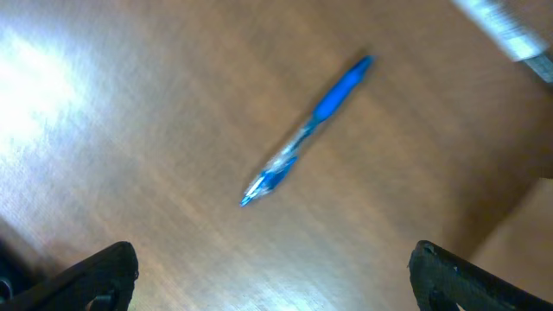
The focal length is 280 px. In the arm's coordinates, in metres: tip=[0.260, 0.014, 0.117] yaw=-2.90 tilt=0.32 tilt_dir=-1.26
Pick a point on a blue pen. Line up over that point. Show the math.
Blue pen: pixel (277, 168)
Where the gripper would land: (279, 177)
Offset right in the picture: about -0.001 m
Offset up in the picture: about 0.008 m
Picture right, in the arm's axes = (cos(yaw), sin(yaw)) = (cos(-2.90), sin(-2.90)) = (-0.971, -0.239)
Picture up, in the arm's axes = (-sin(yaw), cos(yaw)) = (0.239, -0.971)
Move = offset right * picture right + offset up * picture up = -0.001 * (-0.971, -0.239) + 0.008 * (0.239, -0.971) = (0.003, -0.008) m
New position = tip + move = (0.260, 0.014) + (0.003, -0.008) = (0.263, 0.006) m
Length of the move = sqrt(0.003^2 + (-0.008)^2) = 0.009 m
Lined up before the move (within 0.02 m)? 0.009 < 0.02, so yes
